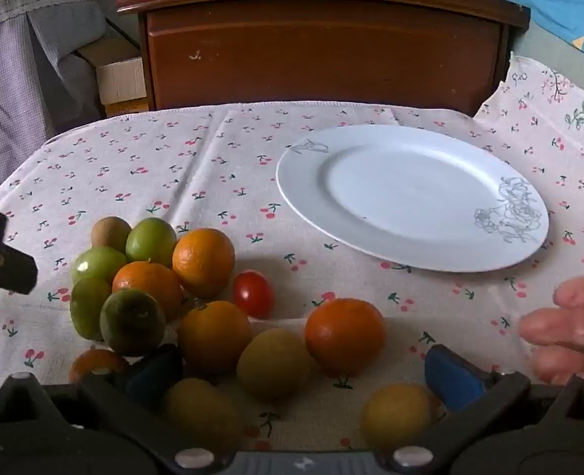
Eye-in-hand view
Operator: Is it more than 69 centimetres from the camera to pixel (365, 4)?
a: Yes
b: No
Robot: b
Operator: From the camera's point of view, which is nearer: pixel (369, 163) or pixel (288, 195)?
a: pixel (288, 195)
b: pixel (369, 163)
Robot: a
Operator: Pixel (61, 341): more than 7 centimetres from the lens or not?
a: Yes
b: No
Robot: a
Operator: Can you tell if pixel (389, 305) is more than 8 centimetres away from the camera?
a: Yes
b: No
Robot: a
Operator: Determine whether pixel (378, 15) is positioned farther from the camera than pixel (497, 280).
a: No
b: Yes
Robot: b
Operator: In the actual world, pixel (389, 305) is how far from pixel (288, 195)?
a: 5.2 centimetres
b: 10.5 centimetres
c: 21.2 centimetres
d: 2.6 centimetres
Robot: b
